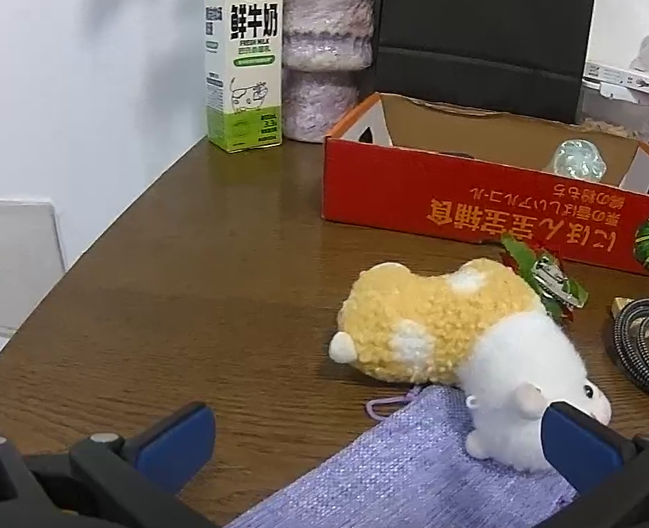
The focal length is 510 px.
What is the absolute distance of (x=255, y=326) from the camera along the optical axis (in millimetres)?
303

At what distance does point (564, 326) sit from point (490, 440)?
0.144m

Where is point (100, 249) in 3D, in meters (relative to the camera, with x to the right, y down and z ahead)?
(-0.179, -0.013, 0.382)

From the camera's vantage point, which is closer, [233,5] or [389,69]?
[233,5]

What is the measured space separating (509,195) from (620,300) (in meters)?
0.117

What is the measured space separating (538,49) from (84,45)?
2.201ft

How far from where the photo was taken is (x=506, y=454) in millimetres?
189

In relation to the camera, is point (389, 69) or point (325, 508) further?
point (389, 69)

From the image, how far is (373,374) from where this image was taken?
245 mm

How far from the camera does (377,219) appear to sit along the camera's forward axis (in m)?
0.416

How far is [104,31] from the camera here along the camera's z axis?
69.4 centimetres

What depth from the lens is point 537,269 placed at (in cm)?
29.8

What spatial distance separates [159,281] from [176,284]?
14mm

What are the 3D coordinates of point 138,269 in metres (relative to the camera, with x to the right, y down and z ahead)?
(-0.136, 0.003, 0.358)

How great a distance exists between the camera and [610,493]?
0.221 ft

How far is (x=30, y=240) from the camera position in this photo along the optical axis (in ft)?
2.899

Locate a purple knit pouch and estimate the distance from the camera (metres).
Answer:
(402, 482), 0.199 metres

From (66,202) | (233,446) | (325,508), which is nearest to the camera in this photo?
(325,508)
